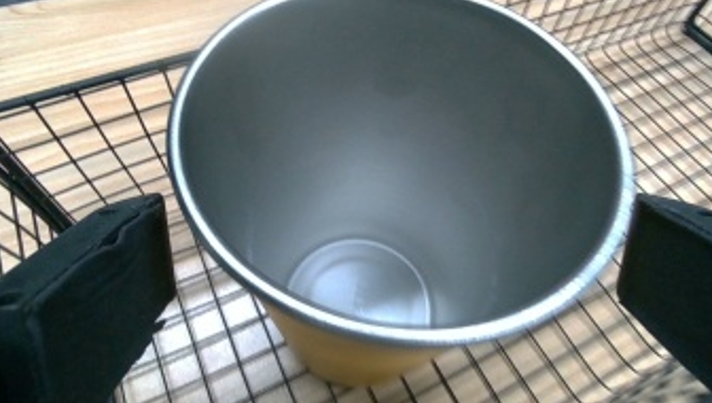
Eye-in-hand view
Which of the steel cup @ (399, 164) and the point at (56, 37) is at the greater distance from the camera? The point at (56, 37)
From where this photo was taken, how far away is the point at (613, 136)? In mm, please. ~86 millimetres
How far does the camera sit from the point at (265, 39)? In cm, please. ~10.5 centimetres
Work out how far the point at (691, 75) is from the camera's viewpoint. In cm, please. ~26.5 centimetres
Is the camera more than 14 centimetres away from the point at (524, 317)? Nope
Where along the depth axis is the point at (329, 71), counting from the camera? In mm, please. ~122 millimetres
